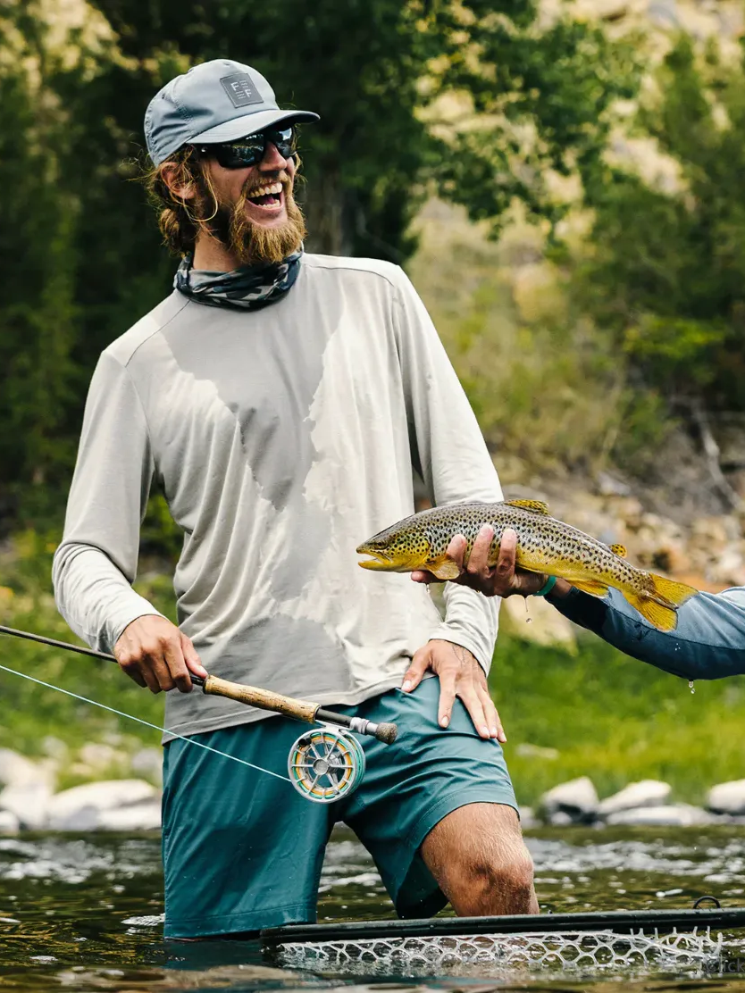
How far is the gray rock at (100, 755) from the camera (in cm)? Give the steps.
Edge pixels: (78, 755), (128, 761)
Real size ≈ 38.2 cm
Size in the image = √((128 − 78)² + (761 − 755)²) = 50 px
Focal length ≈ 1600 px
Distance from the camera = focal length × real size / size in the image = 1600 × 38.2 / 50 = 1222.4 cm
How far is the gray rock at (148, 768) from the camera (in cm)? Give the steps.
Edge pixels: (155, 748), (155, 785)
Real size ≈ 28.0 cm
Size in the image = 785 − 748 = 37 px
Distance from the camera = focal length × real size / size in the image = 1600 × 28.0 / 37 = 1210.8 cm
